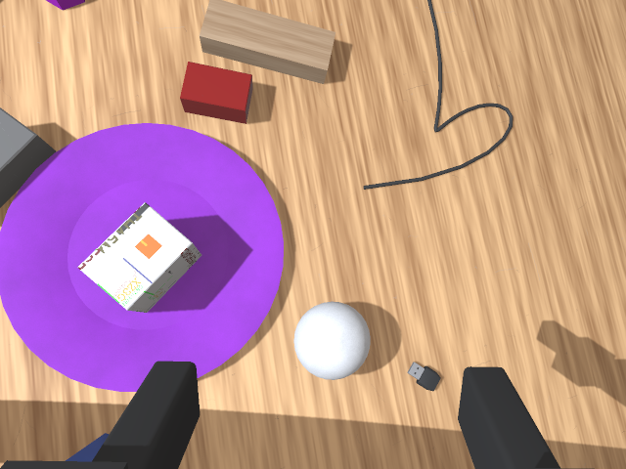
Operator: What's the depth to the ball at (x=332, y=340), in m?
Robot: Around 0.382 m.
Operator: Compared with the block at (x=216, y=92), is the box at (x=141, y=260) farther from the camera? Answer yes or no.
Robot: No.
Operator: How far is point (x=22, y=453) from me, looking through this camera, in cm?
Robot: That's 40.3 cm.
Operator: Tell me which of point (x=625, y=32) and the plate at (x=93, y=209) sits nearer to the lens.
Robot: The closer one is the plate at (x=93, y=209).
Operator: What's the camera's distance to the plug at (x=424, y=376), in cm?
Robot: Maybe 44.3 cm.
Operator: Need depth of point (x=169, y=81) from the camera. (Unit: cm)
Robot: 47.8 cm.
